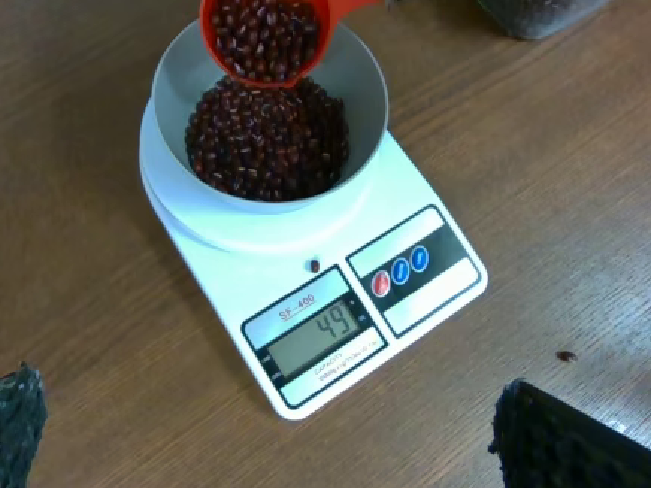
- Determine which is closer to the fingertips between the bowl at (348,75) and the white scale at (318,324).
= white scale
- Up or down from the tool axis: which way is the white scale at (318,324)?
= down
